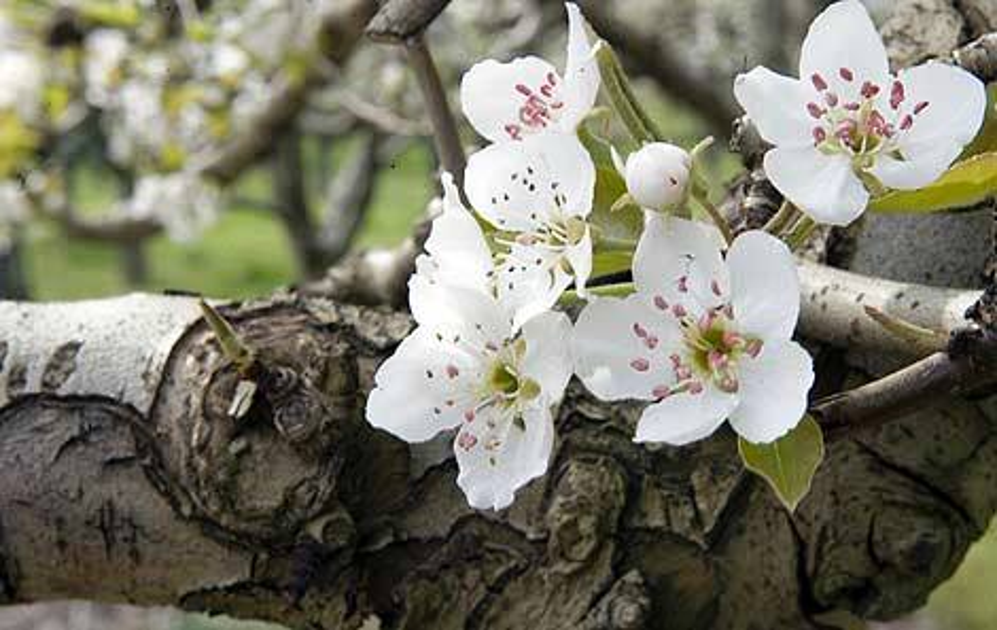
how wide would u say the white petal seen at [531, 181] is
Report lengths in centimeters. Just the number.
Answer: 1.3
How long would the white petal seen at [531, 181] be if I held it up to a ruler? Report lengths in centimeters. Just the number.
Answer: 1.8
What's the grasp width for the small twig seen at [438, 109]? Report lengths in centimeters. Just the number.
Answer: 0.4
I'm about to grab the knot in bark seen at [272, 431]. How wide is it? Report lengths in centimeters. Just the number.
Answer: 3.4
